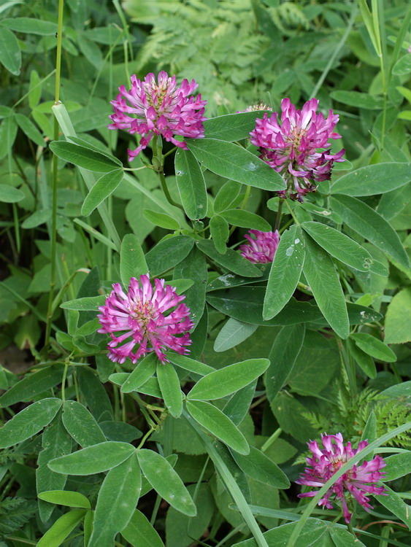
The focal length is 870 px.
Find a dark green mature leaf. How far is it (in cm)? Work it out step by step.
Position in the image: (253, 307)
Edge pixels: (206, 297), (320, 317)
Size in the image = sqrt((320 - 206)**2 + (317 - 297)**2) = 116 px
True size ~ 4.3 cm
Distance = focal length * true size / size in the image = 870 * 4.3 / 116 = 32.2 cm
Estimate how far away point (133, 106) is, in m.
0.313
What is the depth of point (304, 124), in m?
0.308
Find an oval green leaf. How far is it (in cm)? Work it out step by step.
Position in the image: (325, 287)
Edge pixels: (306, 235), (345, 338)
Size in the image = sqrt((345 - 306)**2 + (338 - 235)**2) = 110 px
True size ~ 3.8 cm
Distance = focal length * true size / size in the image = 870 * 3.8 / 110 = 30.1 cm
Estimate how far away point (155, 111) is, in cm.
30.0
